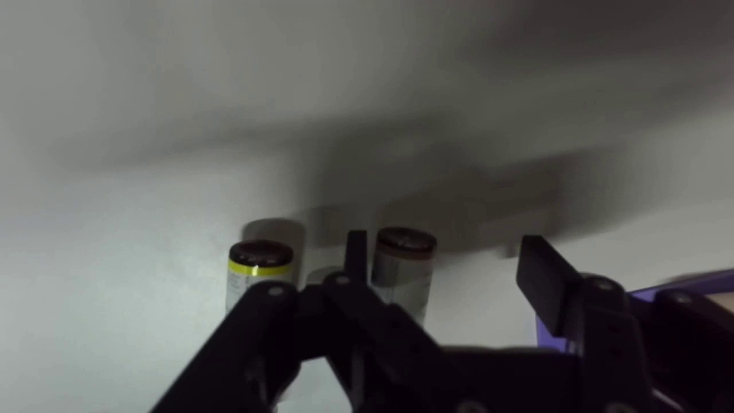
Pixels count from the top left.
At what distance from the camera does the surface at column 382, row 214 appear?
17.4 centimeters
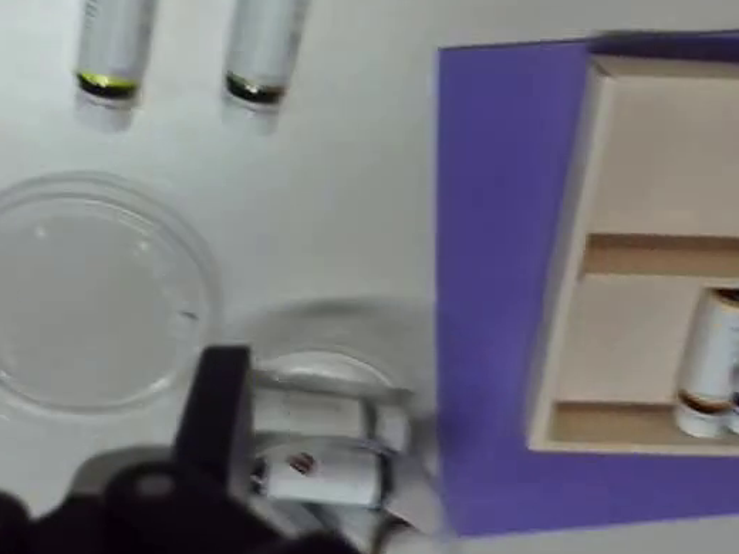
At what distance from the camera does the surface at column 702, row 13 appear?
41.7 centimeters
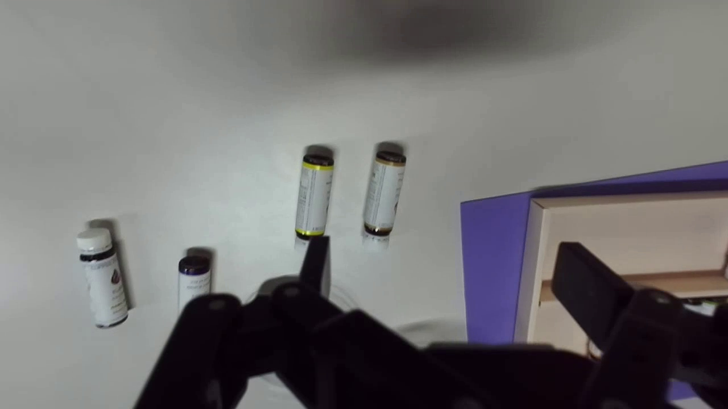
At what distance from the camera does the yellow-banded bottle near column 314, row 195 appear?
31.7 centimeters
